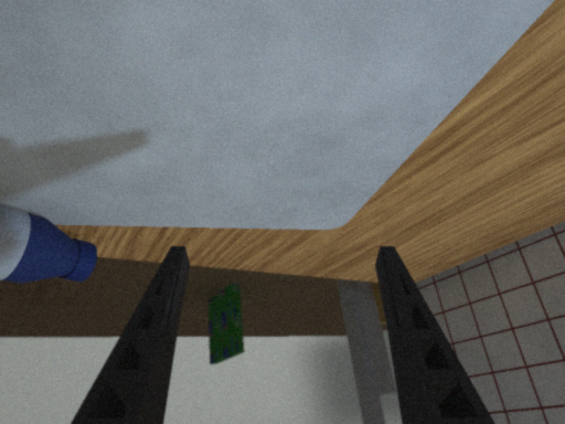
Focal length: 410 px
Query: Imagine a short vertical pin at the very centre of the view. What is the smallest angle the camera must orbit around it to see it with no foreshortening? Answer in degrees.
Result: 27°
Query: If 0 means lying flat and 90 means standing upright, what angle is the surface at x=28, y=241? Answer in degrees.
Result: 77°
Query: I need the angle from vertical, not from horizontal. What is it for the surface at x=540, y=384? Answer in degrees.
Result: 0°
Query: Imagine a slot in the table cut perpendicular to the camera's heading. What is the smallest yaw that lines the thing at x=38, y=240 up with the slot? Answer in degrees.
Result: 55°
